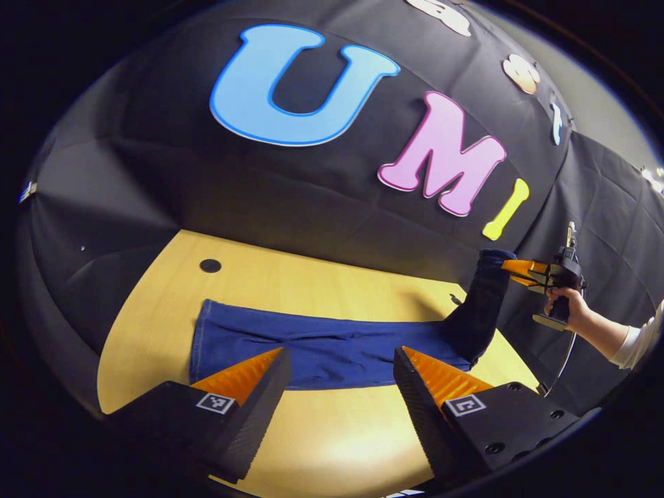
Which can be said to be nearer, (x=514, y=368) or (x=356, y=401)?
(x=356, y=401)

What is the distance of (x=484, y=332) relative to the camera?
1.312ft

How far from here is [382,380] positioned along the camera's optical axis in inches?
13.10

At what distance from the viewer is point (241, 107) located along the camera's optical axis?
304 mm

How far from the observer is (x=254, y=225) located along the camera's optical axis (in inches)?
21.00

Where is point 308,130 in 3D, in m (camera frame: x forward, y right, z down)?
(0.371, -0.050, -0.260)

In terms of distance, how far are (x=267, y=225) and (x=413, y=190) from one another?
0.383m

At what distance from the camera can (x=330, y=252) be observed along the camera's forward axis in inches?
24.85

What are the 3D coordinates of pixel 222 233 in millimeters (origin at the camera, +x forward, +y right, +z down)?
(538, -293, -48)

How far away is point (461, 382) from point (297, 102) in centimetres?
48.1

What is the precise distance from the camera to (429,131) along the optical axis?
410mm

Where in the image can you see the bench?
(333, 442)

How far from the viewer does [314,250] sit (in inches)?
24.26

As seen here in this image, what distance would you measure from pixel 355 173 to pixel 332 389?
19.17 inches

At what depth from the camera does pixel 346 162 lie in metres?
0.444

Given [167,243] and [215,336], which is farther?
[167,243]

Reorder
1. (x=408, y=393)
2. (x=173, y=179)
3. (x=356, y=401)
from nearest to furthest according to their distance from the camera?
(x=408, y=393)
(x=356, y=401)
(x=173, y=179)

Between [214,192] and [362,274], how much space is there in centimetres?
49.0
